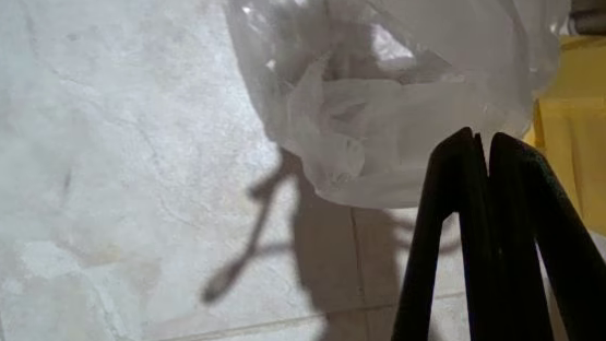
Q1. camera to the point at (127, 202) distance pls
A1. about 25 inches

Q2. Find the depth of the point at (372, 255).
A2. about 25 inches

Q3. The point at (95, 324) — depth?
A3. about 26 inches

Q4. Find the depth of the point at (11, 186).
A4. about 25 inches

